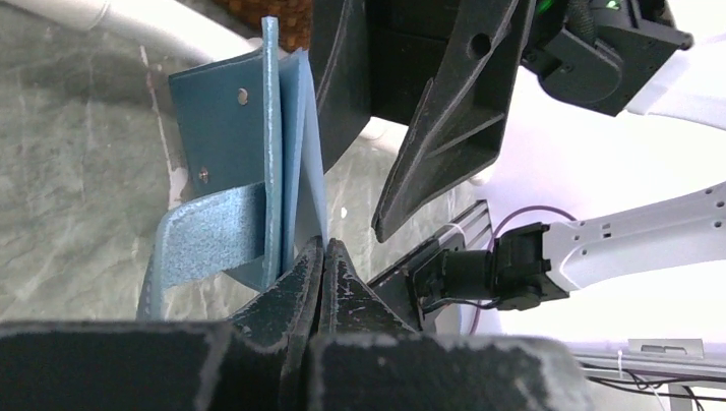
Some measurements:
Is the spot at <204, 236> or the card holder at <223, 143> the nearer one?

the spot at <204, 236>

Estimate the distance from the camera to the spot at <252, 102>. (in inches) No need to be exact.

5 in

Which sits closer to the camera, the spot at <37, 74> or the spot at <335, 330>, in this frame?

the spot at <335, 330>

